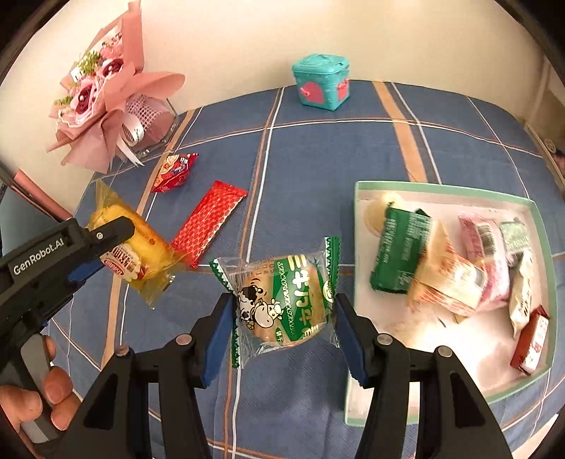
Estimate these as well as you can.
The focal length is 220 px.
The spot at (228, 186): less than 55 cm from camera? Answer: Yes.
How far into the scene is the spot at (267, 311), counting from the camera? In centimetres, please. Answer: Approx. 10.5 cm.
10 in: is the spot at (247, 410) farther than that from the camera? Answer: No.
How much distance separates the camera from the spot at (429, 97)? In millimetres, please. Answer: Approx. 290 mm.
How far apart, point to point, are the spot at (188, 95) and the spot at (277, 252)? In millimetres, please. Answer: Approx. 467 mm.
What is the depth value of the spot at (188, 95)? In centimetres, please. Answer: Approx. 40.5 cm.
